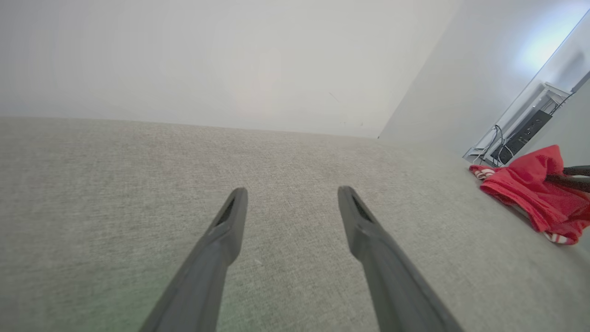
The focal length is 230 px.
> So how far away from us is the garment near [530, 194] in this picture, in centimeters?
35.4 centimetres.
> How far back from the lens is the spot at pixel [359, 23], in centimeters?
43.6 centimetres.
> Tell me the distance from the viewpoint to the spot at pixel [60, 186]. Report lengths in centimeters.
13.3 centimetres.
